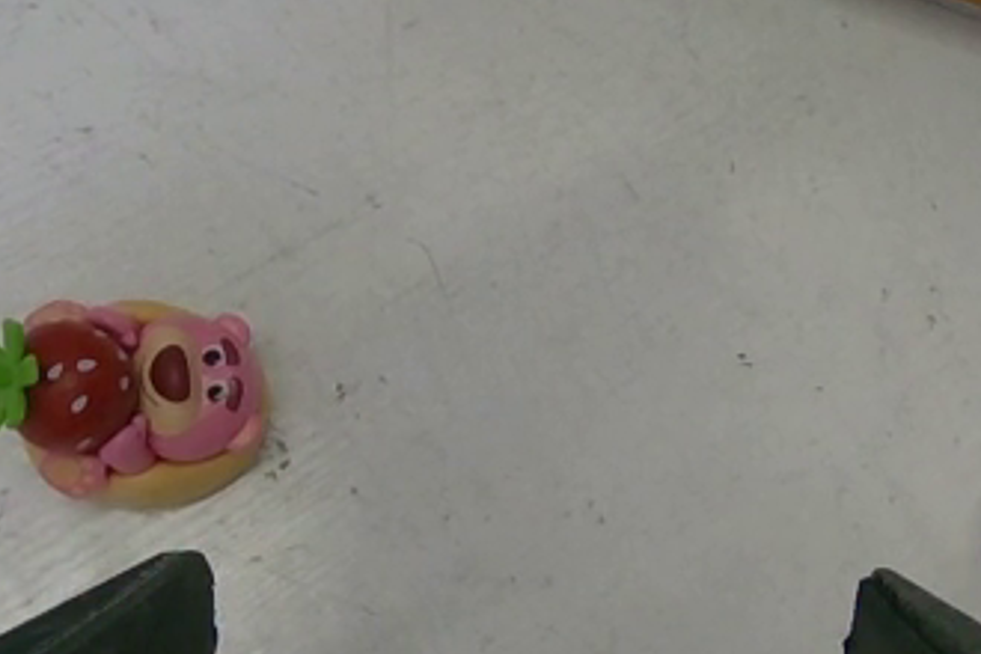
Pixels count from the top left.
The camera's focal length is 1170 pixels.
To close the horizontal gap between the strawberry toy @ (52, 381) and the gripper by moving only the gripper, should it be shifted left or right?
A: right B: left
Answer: B
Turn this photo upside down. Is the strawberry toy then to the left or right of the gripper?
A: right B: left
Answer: A
